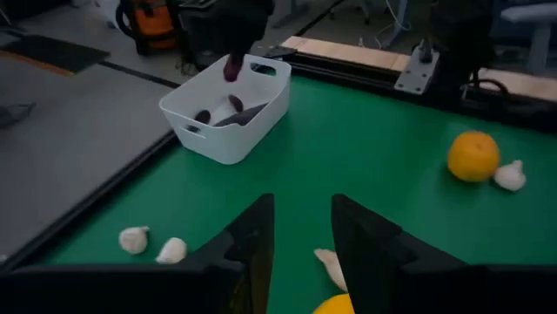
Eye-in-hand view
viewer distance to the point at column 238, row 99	0.533 metres
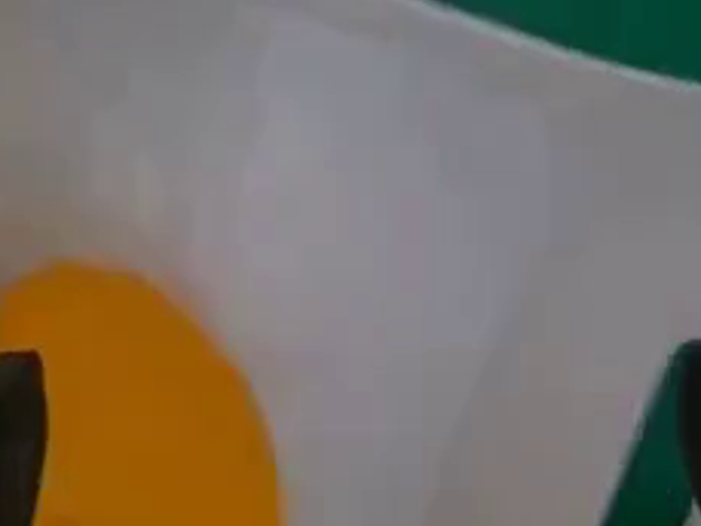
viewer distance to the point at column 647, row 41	0.235 metres
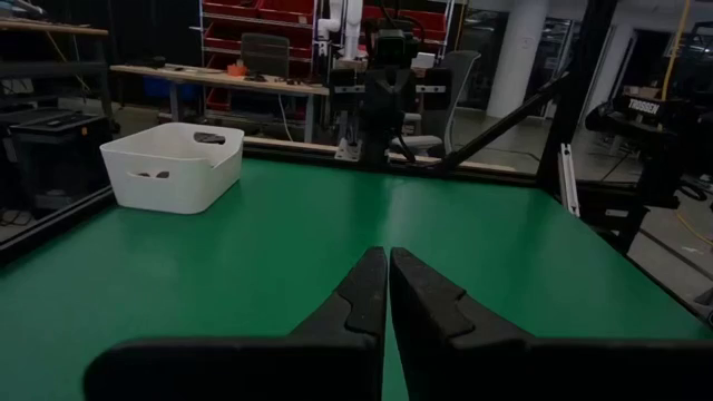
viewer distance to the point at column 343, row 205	0.576 metres
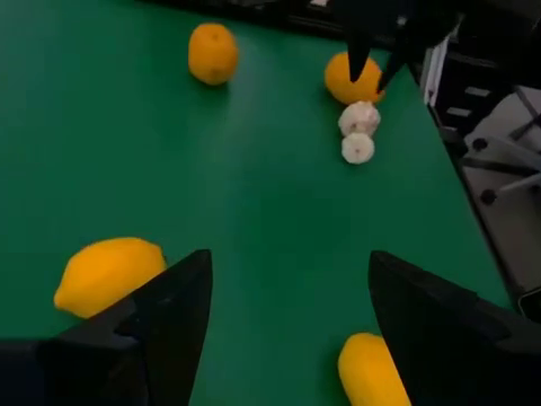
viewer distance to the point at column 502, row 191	1.861 metres
